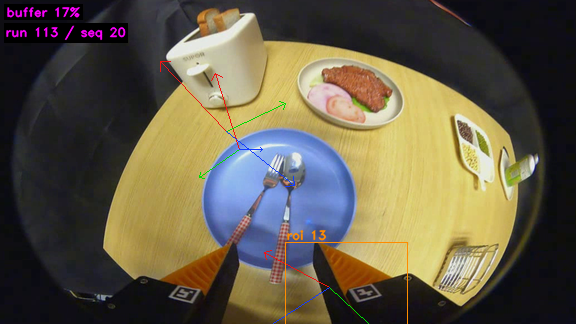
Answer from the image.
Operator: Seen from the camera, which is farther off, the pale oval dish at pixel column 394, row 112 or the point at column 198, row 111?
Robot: the point at column 198, row 111
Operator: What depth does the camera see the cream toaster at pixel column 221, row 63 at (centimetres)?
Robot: 22.3cm
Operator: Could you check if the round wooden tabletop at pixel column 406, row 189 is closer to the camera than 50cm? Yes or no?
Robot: yes
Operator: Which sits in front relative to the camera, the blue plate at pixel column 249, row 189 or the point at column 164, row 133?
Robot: the blue plate at pixel column 249, row 189
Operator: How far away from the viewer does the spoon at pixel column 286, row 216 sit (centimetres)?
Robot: 23.3cm
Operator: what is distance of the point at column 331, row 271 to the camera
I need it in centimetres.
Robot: 9.4cm
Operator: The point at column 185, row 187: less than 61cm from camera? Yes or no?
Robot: yes
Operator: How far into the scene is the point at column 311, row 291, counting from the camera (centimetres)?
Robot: 19.5cm
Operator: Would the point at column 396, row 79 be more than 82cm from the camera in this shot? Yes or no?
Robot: no
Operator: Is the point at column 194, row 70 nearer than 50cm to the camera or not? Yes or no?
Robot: yes
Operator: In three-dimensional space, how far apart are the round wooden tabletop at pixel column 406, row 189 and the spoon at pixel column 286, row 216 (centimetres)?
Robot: 19.4cm
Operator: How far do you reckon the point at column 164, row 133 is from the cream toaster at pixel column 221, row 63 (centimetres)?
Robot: 23.3cm
